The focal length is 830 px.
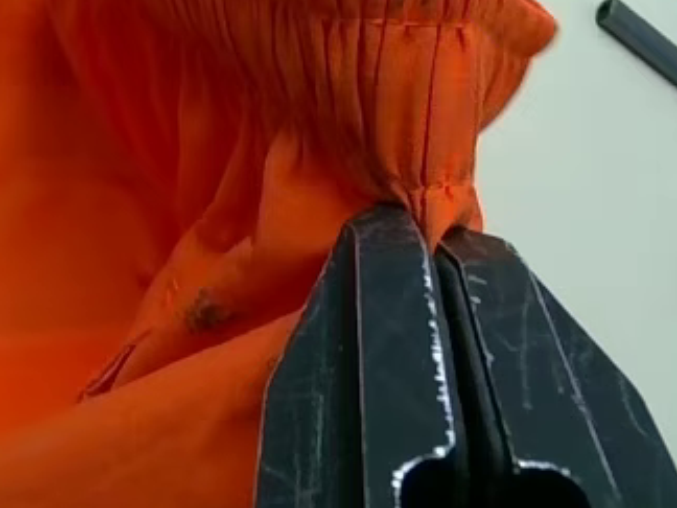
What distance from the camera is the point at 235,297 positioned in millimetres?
121

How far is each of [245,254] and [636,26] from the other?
530mm

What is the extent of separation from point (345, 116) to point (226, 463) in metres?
0.043

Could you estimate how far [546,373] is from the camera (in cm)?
6.7

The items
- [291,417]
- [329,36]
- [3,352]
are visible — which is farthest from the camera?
[3,352]

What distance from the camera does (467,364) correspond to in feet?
0.228

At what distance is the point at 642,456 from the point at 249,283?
0.066 metres

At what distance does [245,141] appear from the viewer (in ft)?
0.408

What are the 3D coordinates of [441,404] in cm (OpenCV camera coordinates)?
(0.8, 1.1, 6.4)

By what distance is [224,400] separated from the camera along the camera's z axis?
0.099m

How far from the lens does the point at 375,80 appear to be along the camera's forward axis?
9.4cm

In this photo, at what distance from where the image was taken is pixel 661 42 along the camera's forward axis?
57.5 centimetres

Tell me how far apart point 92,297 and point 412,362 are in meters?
0.195

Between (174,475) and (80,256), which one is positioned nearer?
(174,475)

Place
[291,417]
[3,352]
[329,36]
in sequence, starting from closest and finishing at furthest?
[291,417] → [329,36] → [3,352]

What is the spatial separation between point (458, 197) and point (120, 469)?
0.167 feet

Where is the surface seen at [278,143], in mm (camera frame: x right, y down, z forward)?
(-8, -15, 110)

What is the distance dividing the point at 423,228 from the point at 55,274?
0.586 feet

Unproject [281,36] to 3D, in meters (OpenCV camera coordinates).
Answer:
(-0.007, -0.027, 0.100)

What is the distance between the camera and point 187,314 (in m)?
0.132

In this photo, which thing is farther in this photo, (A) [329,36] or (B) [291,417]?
(A) [329,36]

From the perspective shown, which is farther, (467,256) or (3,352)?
(3,352)

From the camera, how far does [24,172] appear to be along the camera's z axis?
25.6 cm
